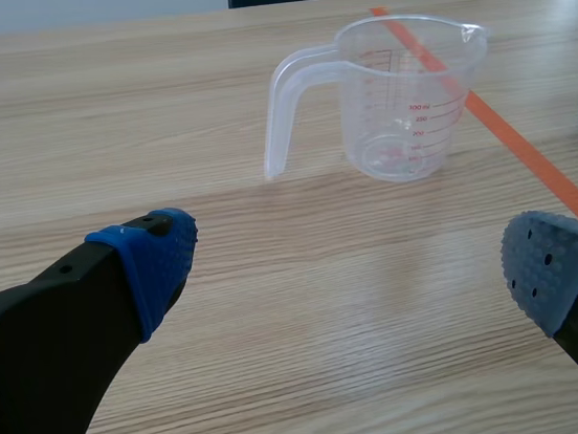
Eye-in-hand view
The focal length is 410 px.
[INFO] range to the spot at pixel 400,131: 25.2 centimetres
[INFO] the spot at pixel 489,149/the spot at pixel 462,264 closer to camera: the spot at pixel 462,264
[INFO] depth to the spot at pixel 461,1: 56.4 centimetres
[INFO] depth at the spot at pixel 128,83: 43.2 centimetres
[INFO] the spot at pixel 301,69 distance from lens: 24.4 centimetres
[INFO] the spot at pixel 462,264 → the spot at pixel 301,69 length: 14.8 centimetres
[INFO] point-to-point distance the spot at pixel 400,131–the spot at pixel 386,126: 0.9 centimetres
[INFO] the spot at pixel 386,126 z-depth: 25.1 centimetres
